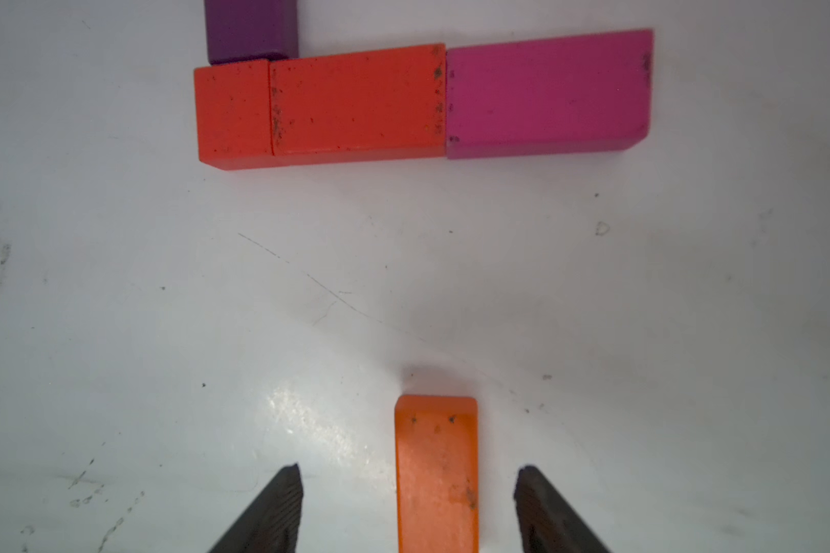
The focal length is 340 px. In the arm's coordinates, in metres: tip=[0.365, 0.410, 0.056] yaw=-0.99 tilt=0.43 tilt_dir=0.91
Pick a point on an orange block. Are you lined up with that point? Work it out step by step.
Orange block: at (436, 489)
Going straight down, the gripper lands at: (418, 448)
Gap right in the picture ≈ 0.007 m
Gap up in the picture ≈ -0.013 m
Picture right, in the arm's axes = (cos(yaw), sin(yaw)) = (cos(-0.99), sin(-0.99)) = (0.549, -0.836)
Picture up, in the arm's axes = (-sin(yaw), cos(yaw)) = (0.836, 0.549)
Move = gap right * picture right + gap up * picture up = 0.007 * (0.549, -0.836) + (-0.013) * (0.836, 0.549) = (-0.007, -0.013) m
New position = tip + move = (0.365, 0.410) + (-0.007, -0.013) = (0.358, 0.397) m
Length of the move = sqrt((-0.007)^2 + (-0.013)^2) = 0.015 m
Lined up (within 0.02 m)? 0.015 < 0.02, so yes
